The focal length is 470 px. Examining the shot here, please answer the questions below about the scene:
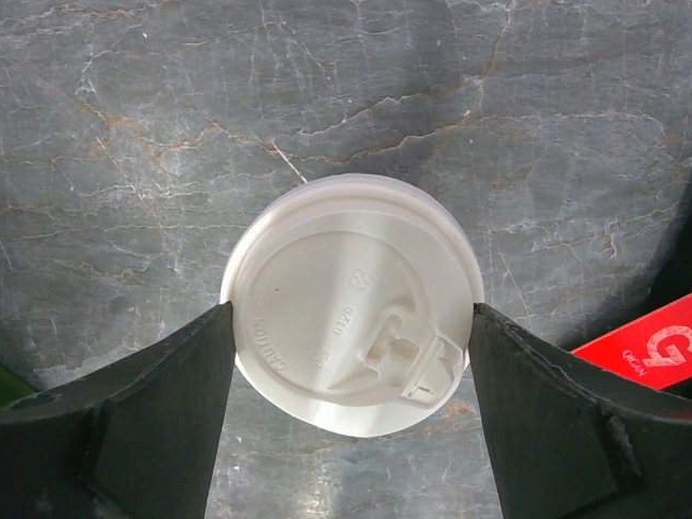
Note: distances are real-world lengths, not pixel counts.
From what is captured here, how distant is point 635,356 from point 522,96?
161 mm

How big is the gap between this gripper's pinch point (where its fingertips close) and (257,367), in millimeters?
37

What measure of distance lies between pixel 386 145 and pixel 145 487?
0.649ft

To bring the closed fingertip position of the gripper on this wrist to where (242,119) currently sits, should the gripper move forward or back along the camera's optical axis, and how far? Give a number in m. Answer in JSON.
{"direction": "forward", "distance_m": 0.090}

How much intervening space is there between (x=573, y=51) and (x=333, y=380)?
201mm

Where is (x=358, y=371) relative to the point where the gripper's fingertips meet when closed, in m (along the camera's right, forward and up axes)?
(0.002, 0.004, -0.019)

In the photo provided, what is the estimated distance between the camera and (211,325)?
0.122 meters

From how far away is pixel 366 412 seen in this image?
15.6 cm

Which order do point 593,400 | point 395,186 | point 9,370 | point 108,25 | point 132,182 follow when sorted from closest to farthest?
point 593,400 → point 395,186 → point 108,25 → point 132,182 → point 9,370

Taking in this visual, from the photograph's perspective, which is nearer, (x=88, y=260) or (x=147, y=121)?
(x=147, y=121)

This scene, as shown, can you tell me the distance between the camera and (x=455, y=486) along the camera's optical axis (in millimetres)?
322

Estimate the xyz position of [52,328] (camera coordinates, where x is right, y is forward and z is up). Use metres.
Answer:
(-0.173, 0.278, -0.041)

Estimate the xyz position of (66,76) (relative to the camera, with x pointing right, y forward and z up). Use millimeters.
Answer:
(-138, 232, 90)

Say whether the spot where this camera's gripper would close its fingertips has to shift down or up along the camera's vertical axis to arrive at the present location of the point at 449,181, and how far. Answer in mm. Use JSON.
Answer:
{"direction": "up", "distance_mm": 59}

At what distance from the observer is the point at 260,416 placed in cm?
30.1

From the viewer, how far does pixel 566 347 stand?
11.27 inches

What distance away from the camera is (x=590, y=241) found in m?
0.263

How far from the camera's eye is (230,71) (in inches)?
9.14

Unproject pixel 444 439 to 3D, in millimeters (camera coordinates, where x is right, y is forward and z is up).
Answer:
(66, 309, -120)

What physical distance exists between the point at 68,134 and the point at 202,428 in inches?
7.75

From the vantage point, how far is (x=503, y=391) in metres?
0.112

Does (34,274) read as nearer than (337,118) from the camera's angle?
No

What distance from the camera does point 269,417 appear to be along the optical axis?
30.1 cm

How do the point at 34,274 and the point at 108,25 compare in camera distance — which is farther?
the point at 34,274

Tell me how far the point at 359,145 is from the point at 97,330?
188 mm

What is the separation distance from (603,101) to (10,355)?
1.204ft

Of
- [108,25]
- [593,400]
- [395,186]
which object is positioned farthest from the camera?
[108,25]
